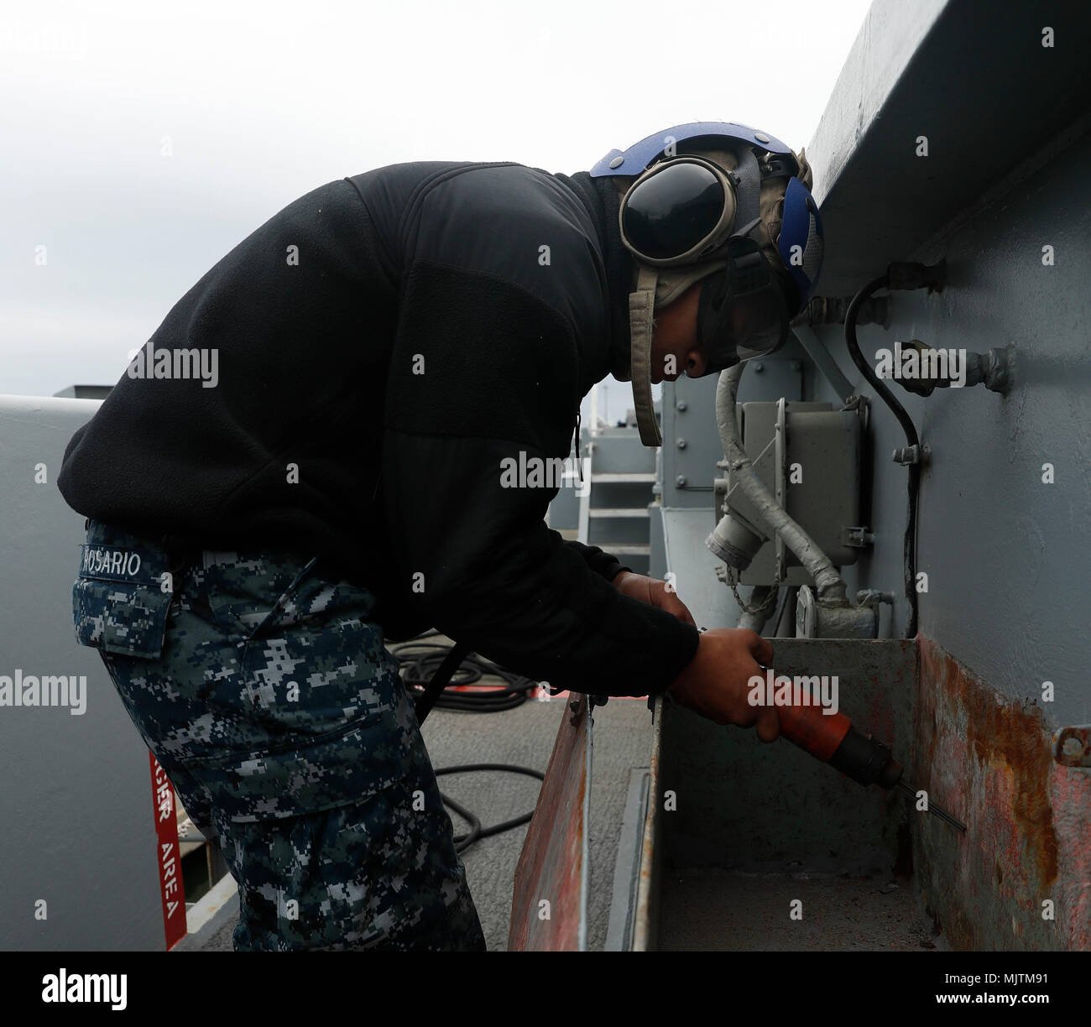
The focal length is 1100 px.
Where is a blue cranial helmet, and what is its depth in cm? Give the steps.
Position in the image: (715, 241)
Edges: (660, 444), (721, 121)
Size in pixels = sqrt((721 - 660)**2 + (444 - 121)**2) = 329 px
Actual size ~ 30.6 cm
Depth = focal length * actual size / size in pixels = 1100 * 30.6 / 329 = 102.3 cm
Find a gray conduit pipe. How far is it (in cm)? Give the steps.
Position in the image: (764, 496)
Edges: (717, 385), (826, 599)
Size in pixels = sqrt((826 - 717)**2 + (599 - 385)**2) = 240 px
Actual size ~ 33.1 cm
Depth = focal length * actual size / size in pixels = 1100 * 33.1 / 240 = 151.7 cm
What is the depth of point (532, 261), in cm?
88.8
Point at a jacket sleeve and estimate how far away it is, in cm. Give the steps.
Position in the image: (502, 491)
Edges: (417, 262), (577, 690)
Size in pixels = sqrt((577 - 417)**2 + (690 - 262)**2) = 457 px
Actual size ~ 37.0 cm
Depth = focal length * actual size / size in pixels = 1100 * 37.0 / 457 = 89.1 cm
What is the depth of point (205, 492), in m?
0.914
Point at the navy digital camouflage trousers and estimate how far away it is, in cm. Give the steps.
Position in the image: (283, 740)
Edges: (96, 521), (433, 950)
Size in pixels = sqrt((433 - 96)**2 + (950 - 521)**2) = 546 px
Actual size ~ 47.5 cm
Depth = focal length * actual size / size in pixels = 1100 * 47.5 / 546 = 95.7 cm
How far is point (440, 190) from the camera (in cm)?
92.0
